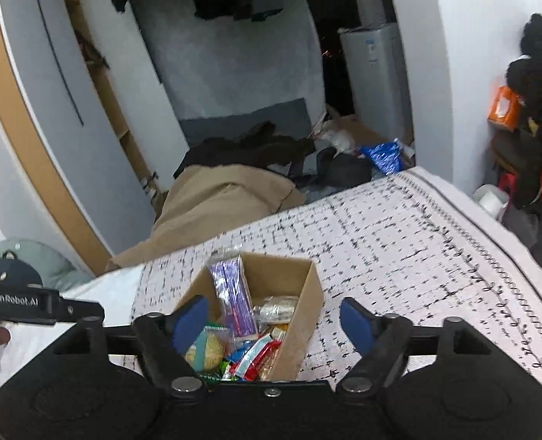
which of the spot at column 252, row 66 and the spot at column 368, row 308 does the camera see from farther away The spot at column 252, row 66
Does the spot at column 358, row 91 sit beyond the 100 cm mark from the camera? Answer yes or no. Yes
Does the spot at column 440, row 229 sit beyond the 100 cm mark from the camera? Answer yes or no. No
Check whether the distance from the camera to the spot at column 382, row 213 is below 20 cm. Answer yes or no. No
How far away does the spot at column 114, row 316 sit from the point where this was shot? 51.0 cm
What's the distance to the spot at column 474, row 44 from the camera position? 60.7 cm
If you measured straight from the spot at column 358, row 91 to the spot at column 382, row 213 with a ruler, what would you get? 131.8 cm
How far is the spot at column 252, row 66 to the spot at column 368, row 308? 185.6 cm
